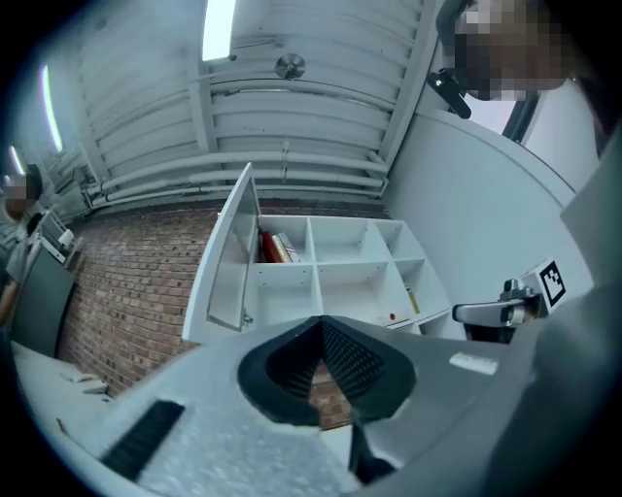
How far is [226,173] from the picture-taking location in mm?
1138

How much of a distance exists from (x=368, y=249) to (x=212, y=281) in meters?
0.885

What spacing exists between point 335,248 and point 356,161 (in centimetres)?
83.6

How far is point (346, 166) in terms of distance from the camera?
48.09 inches

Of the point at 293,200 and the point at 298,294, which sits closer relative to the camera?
the point at 298,294

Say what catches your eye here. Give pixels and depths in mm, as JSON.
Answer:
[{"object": "door", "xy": [227, 262], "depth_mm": 356}]

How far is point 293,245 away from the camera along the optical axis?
966mm

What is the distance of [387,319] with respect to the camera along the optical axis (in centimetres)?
53.0

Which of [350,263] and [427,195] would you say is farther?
[427,195]

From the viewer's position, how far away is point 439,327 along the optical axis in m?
0.682

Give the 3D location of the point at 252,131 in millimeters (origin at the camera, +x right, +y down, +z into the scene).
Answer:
(-629, -1169, 1199)

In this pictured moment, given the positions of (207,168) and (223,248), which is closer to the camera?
(223,248)

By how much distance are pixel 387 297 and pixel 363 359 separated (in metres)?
0.792

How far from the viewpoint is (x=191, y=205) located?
1.267 meters

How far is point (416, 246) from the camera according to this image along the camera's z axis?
0.867 m

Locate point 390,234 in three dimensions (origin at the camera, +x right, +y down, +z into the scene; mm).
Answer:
(577, -90, 1039)

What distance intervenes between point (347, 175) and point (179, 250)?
161.9 cm

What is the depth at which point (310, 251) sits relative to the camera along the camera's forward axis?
70.3 centimetres
